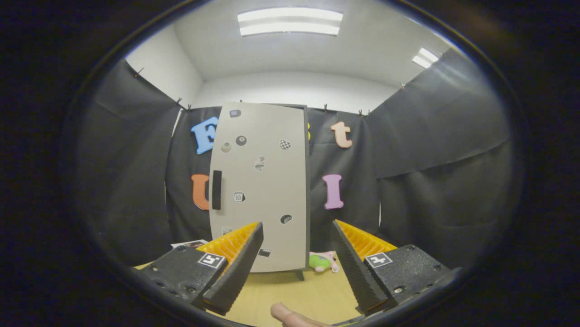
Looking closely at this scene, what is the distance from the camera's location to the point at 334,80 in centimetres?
183.3

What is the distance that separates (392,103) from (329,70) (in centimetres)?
148.8

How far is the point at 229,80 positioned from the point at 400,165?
2.591 metres

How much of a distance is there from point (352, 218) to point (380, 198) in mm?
354

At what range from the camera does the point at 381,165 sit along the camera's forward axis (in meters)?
1.216

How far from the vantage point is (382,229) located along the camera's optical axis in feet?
3.652

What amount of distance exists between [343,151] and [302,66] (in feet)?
5.811

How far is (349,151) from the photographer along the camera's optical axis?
134.4 centimetres

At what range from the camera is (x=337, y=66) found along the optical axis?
5.734 ft

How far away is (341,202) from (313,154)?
54.7 centimetres

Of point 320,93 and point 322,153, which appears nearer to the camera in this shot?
point 322,153

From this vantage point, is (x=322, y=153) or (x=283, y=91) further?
(x=283, y=91)

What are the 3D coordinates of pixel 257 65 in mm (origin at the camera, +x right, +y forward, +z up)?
(-585, 1746, 1884)

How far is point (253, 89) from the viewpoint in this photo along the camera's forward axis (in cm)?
174.2

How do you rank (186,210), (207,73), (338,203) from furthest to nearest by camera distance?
(207,73), (338,203), (186,210)

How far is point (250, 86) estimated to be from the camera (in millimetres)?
1760

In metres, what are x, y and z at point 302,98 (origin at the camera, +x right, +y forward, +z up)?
(0.107, 1.692, 1.026)

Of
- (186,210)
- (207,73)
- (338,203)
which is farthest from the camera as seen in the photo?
(207,73)

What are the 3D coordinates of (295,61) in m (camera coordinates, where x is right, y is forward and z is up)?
(0.011, 1.712, 1.909)

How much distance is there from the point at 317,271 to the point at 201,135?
1428 mm

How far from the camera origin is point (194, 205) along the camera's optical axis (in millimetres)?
921

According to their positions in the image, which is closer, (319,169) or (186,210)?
(186,210)

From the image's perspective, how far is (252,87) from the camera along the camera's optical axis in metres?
1.751
